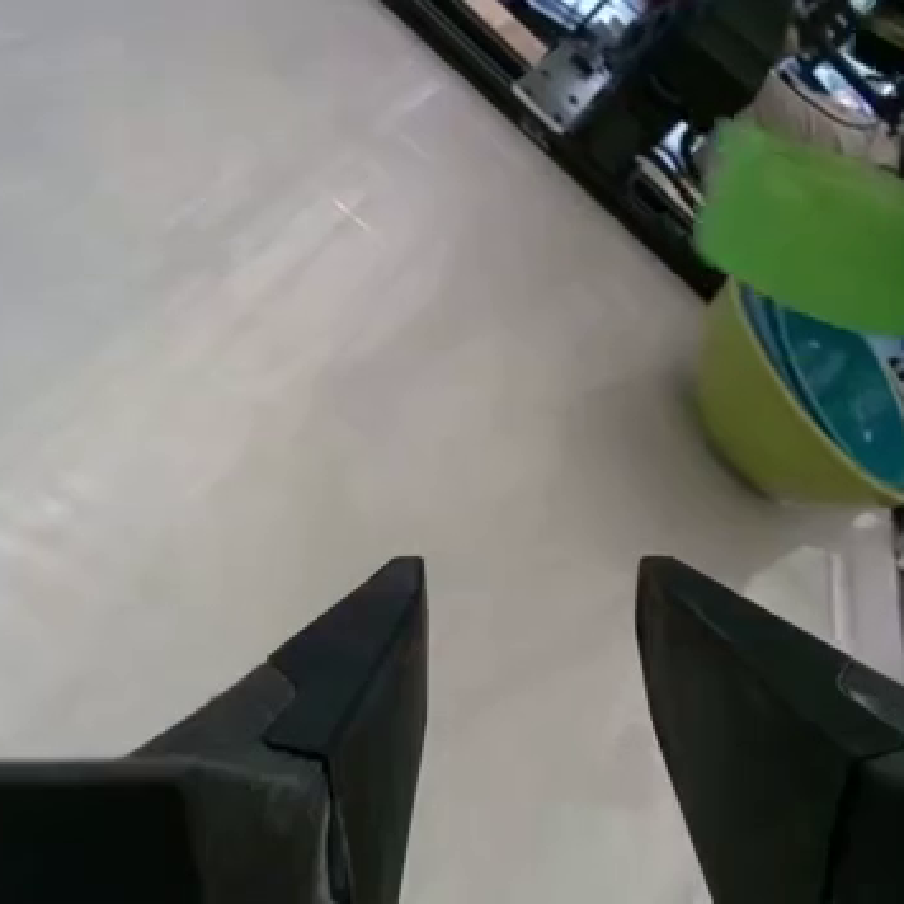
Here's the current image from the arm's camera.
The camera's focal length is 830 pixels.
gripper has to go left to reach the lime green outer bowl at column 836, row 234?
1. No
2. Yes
1. No
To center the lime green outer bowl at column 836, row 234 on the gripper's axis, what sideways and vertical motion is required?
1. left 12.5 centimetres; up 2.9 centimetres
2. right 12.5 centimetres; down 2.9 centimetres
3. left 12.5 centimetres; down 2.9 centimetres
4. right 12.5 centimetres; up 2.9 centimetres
4. right 12.5 centimetres; up 2.9 centimetres
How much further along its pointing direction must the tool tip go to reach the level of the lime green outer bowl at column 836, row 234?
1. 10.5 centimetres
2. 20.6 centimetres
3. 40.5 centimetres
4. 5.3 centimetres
2. 20.6 centimetres
